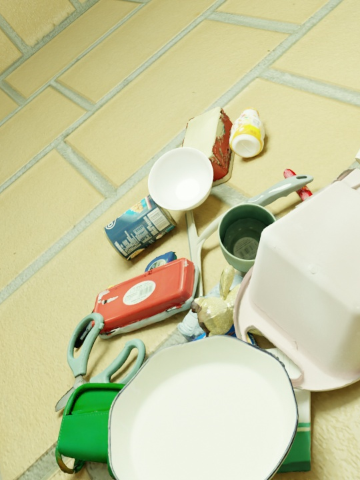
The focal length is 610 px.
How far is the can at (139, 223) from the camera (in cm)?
109.3
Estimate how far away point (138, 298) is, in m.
0.942
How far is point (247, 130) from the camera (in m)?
1.110
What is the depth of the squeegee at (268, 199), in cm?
97.7
